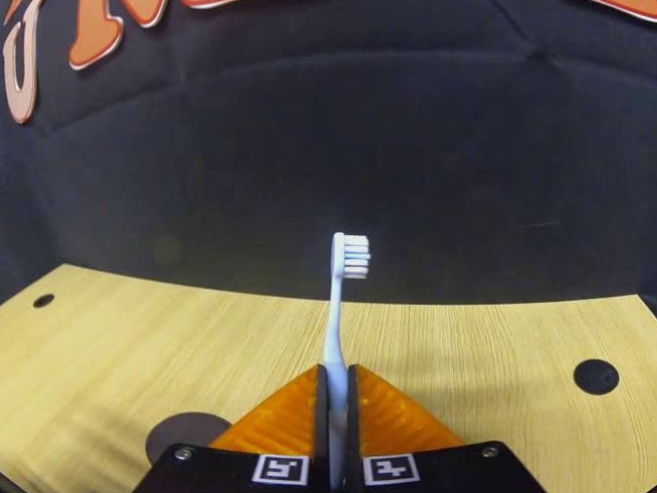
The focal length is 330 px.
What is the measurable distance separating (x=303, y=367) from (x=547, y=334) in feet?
0.82

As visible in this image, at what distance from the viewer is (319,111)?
24.2 cm

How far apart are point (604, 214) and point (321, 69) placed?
31.0cm

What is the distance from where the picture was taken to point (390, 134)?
242mm

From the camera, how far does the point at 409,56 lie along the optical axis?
7.75 inches

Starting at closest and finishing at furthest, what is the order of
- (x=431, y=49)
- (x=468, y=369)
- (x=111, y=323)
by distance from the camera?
(x=431, y=49) → (x=468, y=369) → (x=111, y=323)

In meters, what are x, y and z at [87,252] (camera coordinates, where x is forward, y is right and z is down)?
(0.467, -0.445, 0.018)

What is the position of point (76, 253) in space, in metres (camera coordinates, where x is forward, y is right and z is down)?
(0.486, -0.497, 0.022)

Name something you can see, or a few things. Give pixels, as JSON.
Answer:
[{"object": "toothbrush", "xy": [335, 313]}]

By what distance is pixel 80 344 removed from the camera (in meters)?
0.30

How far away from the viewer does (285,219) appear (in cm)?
31.8

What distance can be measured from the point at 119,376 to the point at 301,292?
24.1 cm

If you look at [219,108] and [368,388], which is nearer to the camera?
[368,388]

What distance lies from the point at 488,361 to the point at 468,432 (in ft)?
0.28

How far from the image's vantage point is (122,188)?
1.123ft

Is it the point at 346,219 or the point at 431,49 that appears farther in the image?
the point at 346,219

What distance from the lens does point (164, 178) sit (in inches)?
12.56

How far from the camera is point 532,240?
270 mm
